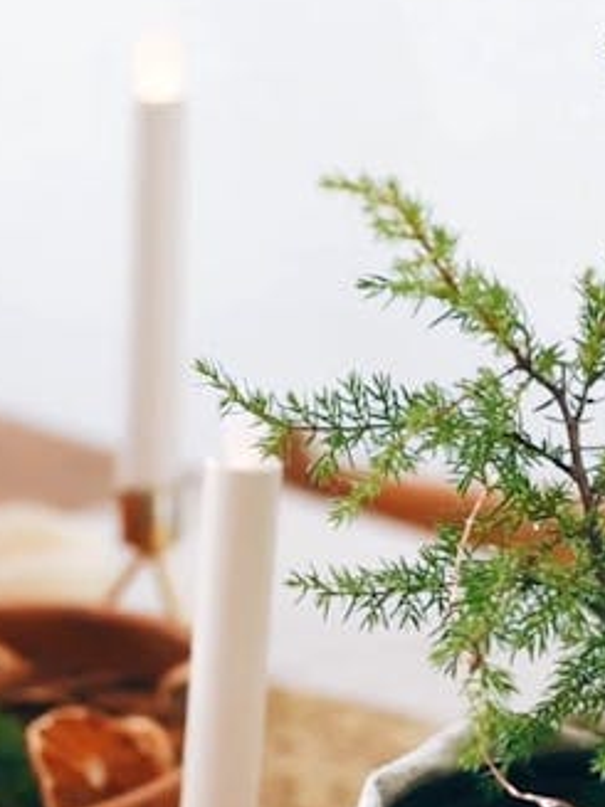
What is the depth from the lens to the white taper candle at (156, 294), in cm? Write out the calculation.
Opposite edges: (161, 44), (147, 490)
True size across the line of sight ≈ 17.4 cm
Size in pixels = √((161 − 147)² + (490 − 44)²) = 446 px
Focal length ≈ 2650 px
Depth = focal length × true size / size in pixels = 2650 × 17.4 / 446 = 103.4 cm
